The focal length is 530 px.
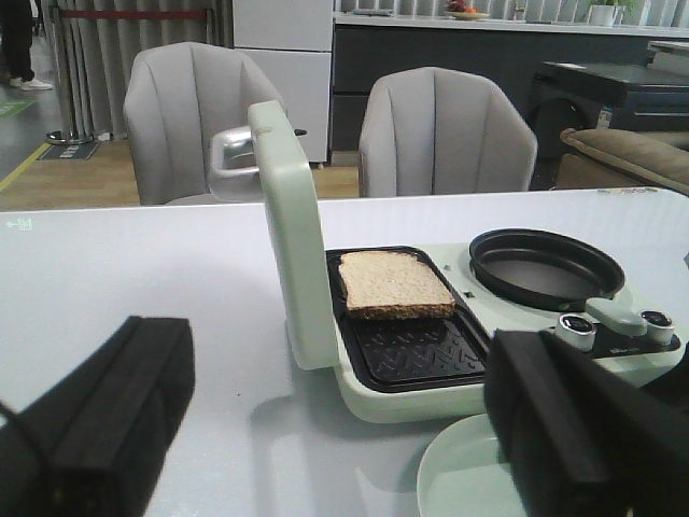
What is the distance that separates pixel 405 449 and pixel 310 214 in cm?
23.1

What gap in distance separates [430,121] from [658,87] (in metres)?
1.16

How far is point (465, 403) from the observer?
43.1cm

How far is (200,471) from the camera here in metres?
0.41

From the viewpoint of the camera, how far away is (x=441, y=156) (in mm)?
1458

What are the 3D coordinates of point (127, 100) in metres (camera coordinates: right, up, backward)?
(-0.609, 0.374, -1.486)

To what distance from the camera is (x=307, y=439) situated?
1.459 ft

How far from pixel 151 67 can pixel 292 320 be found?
1414mm

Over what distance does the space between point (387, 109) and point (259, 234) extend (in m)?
0.70

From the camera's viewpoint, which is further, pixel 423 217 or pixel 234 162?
pixel 423 217

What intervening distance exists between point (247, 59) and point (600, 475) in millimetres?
1765

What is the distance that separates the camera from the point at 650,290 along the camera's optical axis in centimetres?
71.1

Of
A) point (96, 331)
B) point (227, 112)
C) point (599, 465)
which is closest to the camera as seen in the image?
point (599, 465)

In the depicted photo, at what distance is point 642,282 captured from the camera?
72.8 centimetres

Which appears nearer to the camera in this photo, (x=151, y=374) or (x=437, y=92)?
(x=151, y=374)

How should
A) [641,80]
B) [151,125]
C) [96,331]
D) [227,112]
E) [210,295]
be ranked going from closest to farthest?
[96,331] → [210,295] → [151,125] → [227,112] → [641,80]

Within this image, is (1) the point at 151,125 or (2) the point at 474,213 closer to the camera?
(2) the point at 474,213

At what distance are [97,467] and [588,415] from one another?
0.224ft

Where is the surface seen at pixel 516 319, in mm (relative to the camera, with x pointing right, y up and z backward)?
(166, -82, -516)

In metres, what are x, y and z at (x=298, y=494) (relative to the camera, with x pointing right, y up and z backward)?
(-0.035, -0.195, -0.399)

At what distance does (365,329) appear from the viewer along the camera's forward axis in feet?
1.62

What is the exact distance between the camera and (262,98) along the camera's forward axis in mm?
1649

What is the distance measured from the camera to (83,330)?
570 mm
